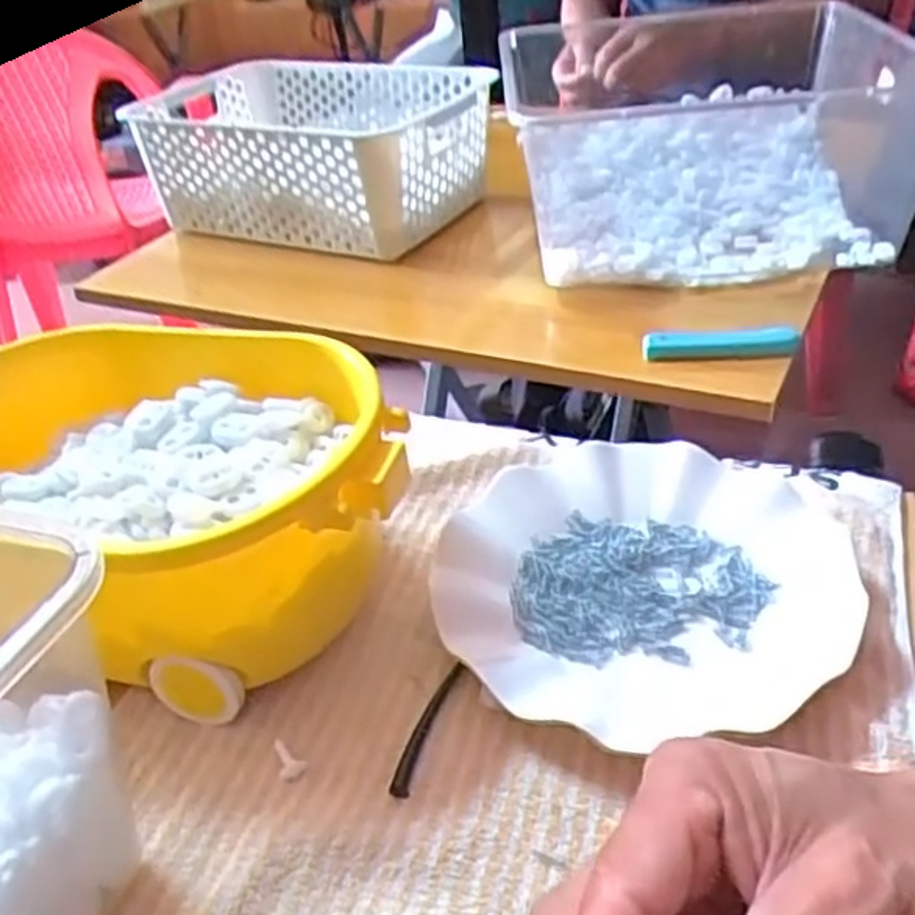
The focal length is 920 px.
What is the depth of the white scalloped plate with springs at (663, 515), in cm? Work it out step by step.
Edges: (428, 591), (867, 591)
Actual span ≈ 20.4 cm
Apparent span = 867 - 428 = 439 px
Distance from the camera = focal length * actual span / apparent span = 920 * 20.4 / 439 = 42.8 cm
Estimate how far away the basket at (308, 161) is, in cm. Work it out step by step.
Edges: (120, 119), (486, 131)
Actual span ≈ 34.2 cm
Apparent span = sqrt((486 - 120)^2 + (131 - 119)^2) = 366 px
Distance from the camera = focal length * actual span / apparent span = 920 * 34.2 / 366 = 86.0 cm
